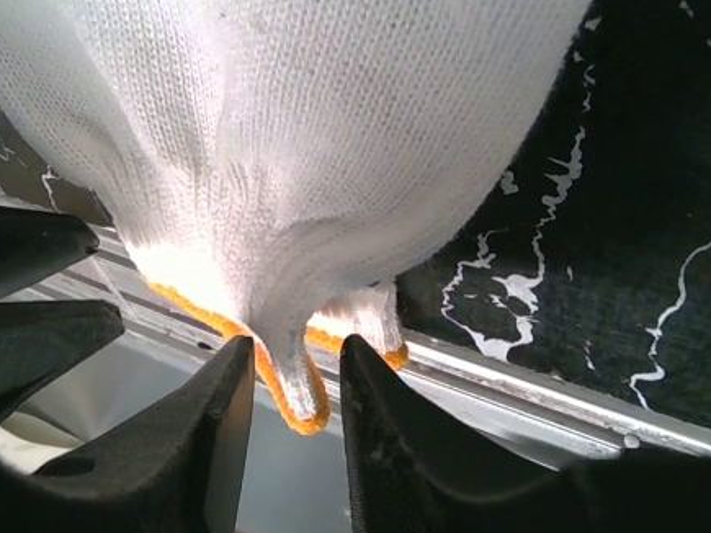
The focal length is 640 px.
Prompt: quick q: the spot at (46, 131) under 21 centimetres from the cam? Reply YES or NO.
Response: YES.

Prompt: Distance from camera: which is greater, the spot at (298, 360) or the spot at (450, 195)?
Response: spot at (298, 360)

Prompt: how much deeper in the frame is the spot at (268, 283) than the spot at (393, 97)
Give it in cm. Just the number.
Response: 3.9

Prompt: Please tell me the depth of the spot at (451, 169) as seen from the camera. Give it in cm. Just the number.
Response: 10.4

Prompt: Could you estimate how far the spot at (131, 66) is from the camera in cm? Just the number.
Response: 12.0

